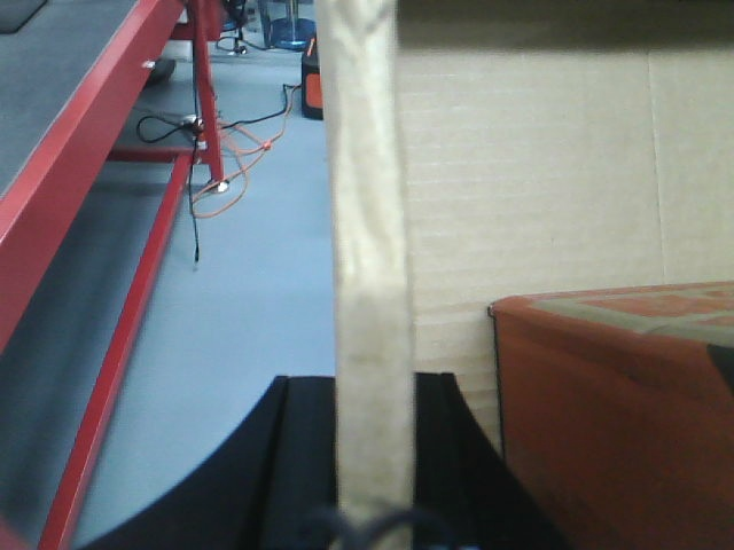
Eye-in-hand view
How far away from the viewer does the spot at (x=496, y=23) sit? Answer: 26.2 centimetres
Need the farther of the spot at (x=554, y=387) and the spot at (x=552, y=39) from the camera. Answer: The spot at (x=552, y=39)
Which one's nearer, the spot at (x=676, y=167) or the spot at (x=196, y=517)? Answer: The spot at (x=196, y=517)
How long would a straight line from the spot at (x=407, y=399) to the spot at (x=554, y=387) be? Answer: 15.1 centimetres
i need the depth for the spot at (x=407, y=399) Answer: 8.1 centimetres
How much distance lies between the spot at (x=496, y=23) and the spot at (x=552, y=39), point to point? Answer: 2.8 centimetres
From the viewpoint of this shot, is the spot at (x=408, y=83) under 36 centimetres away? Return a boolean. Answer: True
